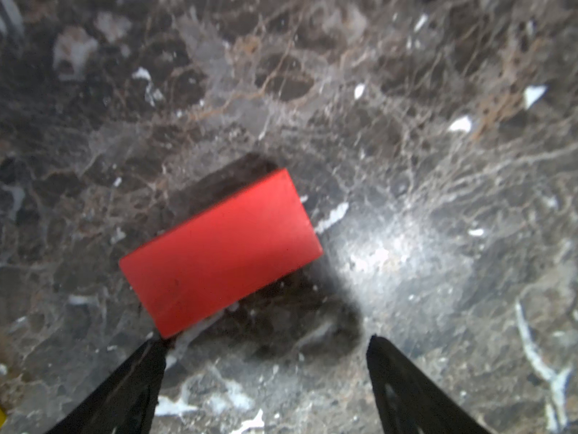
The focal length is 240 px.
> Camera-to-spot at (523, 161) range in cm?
10.4 centimetres
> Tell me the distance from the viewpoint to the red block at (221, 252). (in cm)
7.6 centimetres
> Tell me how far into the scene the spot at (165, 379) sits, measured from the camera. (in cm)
9.7 centimetres
